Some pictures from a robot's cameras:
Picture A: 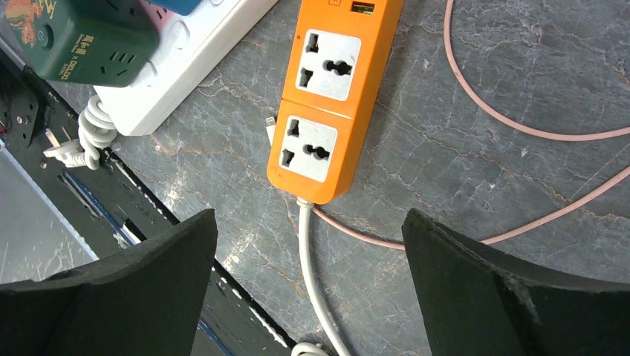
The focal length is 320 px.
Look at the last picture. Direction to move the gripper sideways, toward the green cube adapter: left.
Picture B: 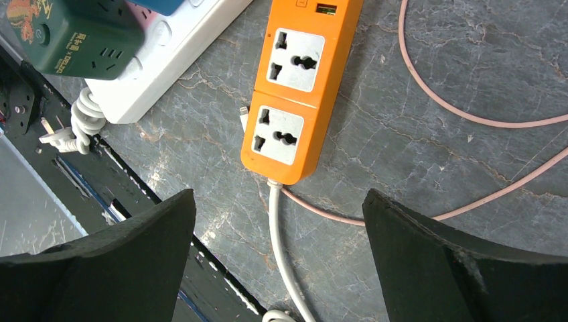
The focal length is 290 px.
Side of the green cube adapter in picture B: left.
